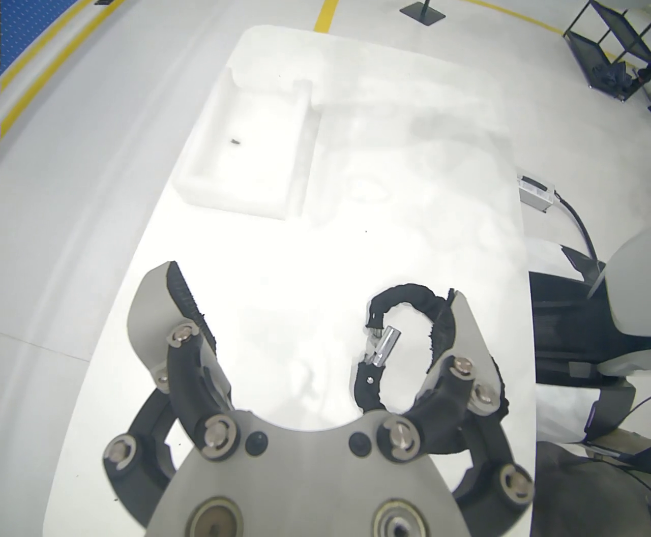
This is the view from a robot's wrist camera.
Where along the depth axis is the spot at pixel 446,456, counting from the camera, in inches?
The camera is 11in from the spot at pixel 446,456.
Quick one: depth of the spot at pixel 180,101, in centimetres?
It's roughly 126cm from the lens.
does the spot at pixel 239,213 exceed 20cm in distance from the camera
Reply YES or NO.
YES.
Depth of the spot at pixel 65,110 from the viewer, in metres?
Maybe 1.22m.
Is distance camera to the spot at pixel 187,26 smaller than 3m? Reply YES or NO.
YES.
